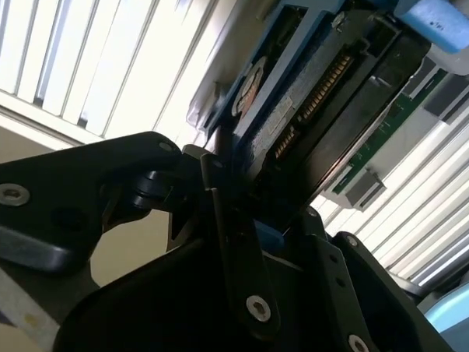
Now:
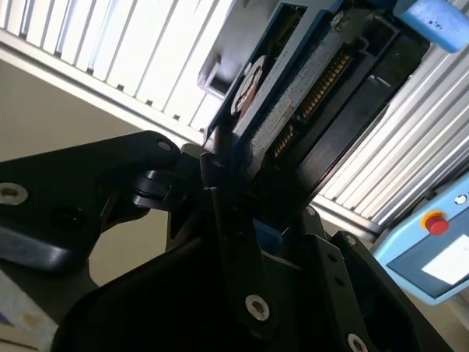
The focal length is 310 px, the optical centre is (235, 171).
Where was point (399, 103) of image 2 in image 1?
[461, 144]
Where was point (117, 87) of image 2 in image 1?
[78, 124]
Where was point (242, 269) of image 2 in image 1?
on the gripper
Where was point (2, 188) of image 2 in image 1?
on the gripper
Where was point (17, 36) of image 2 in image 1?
out of view
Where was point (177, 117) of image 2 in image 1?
hidden
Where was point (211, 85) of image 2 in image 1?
[205, 124]
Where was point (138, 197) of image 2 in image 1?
on the gripper
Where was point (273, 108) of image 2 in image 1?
moved
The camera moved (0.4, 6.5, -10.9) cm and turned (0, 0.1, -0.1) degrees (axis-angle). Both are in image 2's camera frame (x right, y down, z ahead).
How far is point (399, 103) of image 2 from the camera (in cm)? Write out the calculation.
In image 1: (461, 144)
Lens distortion: small
With the camera's turn undone = (461, 144) rotated by (0, -0.1, 0.1) degrees = (460, 144)
Parallax in x = 460 - 399 = 61 px
Pixels from centre = 460 - 235 = 225 px
Depth = (focal length × move right - pixels from centre × move ahead) / parallax = (310 × 0.4 - 225 × (-10.9)) / 61 = (124 - (-2452.5)) / 61 = 2576.5 / 61 = 42.2 cm
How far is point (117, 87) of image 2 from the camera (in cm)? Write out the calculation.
In image 1: (78, 124)
Lens distortion: small
With the camera's turn undone = (78, 124) rotated by (0, -0.1, 0.1) degrees = (77, 124)
Parallax in x = 77 - 117 = -40 px
Pixels from centre = 77 - 235 = -158 px
Depth = (focal length × move right - pixels from centre × move ahead) / parallax = (310 × 0.4 - (-158) × (-10.9)) / (-40) = (124 - 1722.2) / (-40) = -1598.2 / (-40) = 40.0 cm
